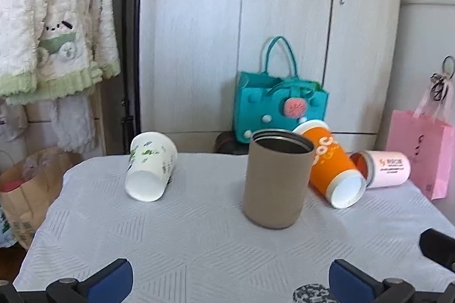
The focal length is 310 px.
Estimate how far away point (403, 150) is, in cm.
104.2
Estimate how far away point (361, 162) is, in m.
0.463
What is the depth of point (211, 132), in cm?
115.7
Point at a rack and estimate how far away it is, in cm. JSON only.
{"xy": [131, 39], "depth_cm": 90.6}
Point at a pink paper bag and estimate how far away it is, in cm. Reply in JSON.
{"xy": [423, 150], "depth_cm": 92.9}
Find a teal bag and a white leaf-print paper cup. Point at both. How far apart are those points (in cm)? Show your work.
Teal bag: pixel (279, 105), depth ≈ 93.6 cm
White leaf-print paper cup: pixel (151, 171), depth ≈ 37.9 cm
Offset in the image plane ≈ 35.7 cm
Depth offset = 93.6 - 37.9 = 55.7 cm
Distance = √(offset in the image plane² + depth offset²) = √(35.7² + 55.7²) = 66.2 cm
